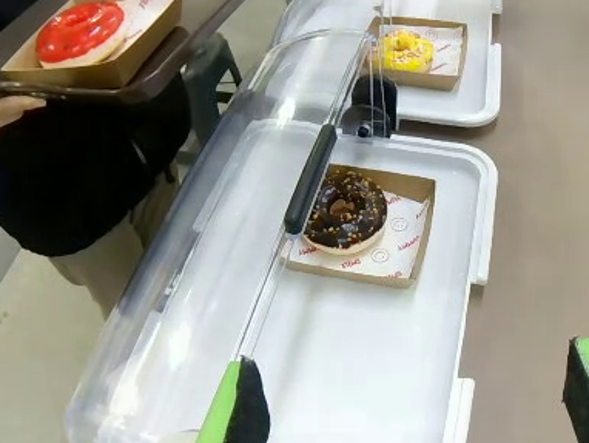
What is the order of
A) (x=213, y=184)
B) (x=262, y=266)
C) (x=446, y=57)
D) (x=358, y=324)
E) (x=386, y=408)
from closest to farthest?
(x=386, y=408), (x=358, y=324), (x=262, y=266), (x=213, y=184), (x=446, y=57)

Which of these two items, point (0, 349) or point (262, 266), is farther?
point (0, 349)

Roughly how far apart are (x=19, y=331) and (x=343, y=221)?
141.6 cm

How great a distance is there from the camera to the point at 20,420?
1.400 m

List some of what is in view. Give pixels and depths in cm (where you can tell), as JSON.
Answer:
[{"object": "chocolate donut", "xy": [347, 209], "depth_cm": 56.1}, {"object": "yellow donut", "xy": [406, 50], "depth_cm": 72.8}, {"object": "boxed red donut", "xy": [82, 31]}]

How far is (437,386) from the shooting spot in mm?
460

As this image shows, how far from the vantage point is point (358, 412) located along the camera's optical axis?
45.7 centimetres

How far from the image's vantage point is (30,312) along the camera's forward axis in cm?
161.8

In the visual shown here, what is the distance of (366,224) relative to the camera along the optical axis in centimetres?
54.6

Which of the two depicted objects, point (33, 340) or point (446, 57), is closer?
point (446, 57)

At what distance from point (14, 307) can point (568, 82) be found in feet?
5.443

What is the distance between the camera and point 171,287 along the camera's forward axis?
54.2 cm

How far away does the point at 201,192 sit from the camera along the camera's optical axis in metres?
0.608

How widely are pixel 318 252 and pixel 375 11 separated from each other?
0.253 meters

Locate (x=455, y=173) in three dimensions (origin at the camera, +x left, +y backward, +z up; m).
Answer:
(-0.178, -0.601, 0.053)

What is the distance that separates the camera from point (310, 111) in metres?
0.675

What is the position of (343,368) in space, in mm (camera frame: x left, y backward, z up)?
(-41, -486, -131)

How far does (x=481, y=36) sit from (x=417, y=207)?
35.4 cm
